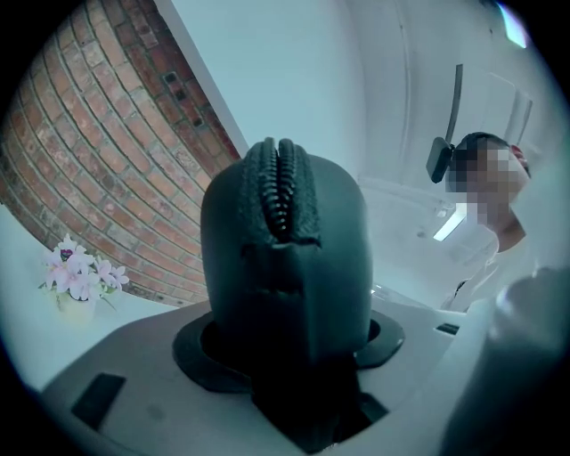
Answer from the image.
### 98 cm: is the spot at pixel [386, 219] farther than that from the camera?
Yes.

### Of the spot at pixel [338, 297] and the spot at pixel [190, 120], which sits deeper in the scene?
The spot at pixel [190, 120].

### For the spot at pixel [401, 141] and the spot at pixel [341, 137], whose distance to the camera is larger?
The spot at pixel [401, 141].

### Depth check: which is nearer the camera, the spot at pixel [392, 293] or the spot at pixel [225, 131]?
The spot at pixel [225, 131].

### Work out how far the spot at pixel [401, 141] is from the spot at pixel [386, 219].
131.7 cm.

